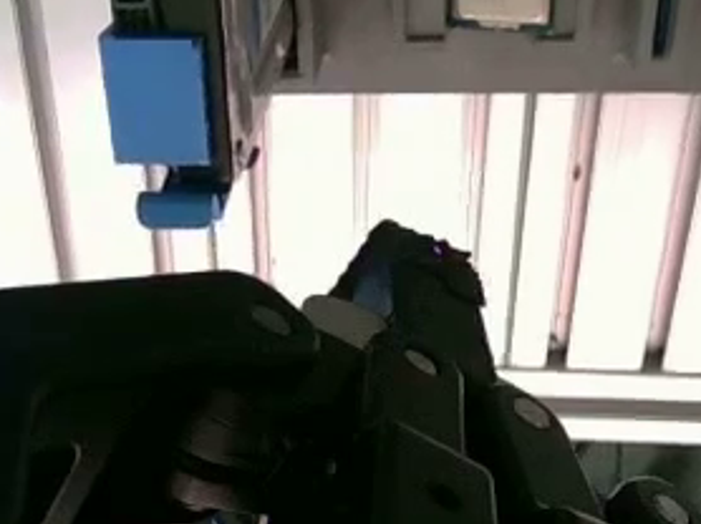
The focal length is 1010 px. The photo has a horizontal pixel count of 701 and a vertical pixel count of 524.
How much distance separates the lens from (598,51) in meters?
0.346

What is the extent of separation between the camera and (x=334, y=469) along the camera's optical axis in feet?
0.348

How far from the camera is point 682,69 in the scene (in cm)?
34.9

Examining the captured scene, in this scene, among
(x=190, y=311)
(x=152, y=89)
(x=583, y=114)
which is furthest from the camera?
(x=583, y=114)

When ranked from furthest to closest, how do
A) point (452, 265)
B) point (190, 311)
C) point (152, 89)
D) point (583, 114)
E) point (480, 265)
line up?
point (480, 265) > point (583, 114) > point (152, 89) > point (452, 265) > point (190, 311)

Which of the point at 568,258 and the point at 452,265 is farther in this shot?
the point at 568,258

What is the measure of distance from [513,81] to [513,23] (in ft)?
0.075

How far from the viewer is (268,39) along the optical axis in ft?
0.844

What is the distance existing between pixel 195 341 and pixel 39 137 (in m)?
0.303

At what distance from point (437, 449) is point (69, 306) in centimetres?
3.9

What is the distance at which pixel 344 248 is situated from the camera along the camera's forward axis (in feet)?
1.302

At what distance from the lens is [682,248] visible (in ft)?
1.285

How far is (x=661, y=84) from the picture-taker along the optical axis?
0.353 m

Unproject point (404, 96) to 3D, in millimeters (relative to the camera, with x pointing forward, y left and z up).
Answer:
(367, -20, 59)

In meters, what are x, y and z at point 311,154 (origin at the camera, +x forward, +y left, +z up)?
(0.380, 0.015, 0.040)

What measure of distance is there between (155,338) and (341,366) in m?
0.029

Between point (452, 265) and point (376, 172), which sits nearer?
point (452, 265)

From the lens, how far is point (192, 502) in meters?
0.106

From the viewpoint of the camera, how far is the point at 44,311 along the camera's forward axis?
3.75 inches

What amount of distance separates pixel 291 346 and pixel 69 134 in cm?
29.5

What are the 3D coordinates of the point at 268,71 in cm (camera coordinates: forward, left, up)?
(25.8, 2.1, 4.8)

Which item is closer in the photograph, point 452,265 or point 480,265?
point 452,265
